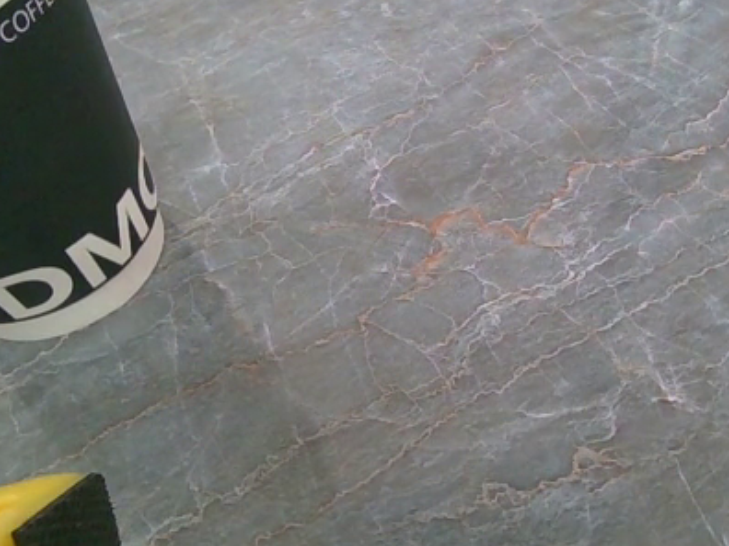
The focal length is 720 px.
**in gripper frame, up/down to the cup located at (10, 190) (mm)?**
16 millimeters up

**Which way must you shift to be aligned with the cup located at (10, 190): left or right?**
Left

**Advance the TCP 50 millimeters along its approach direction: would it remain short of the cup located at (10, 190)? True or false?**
True

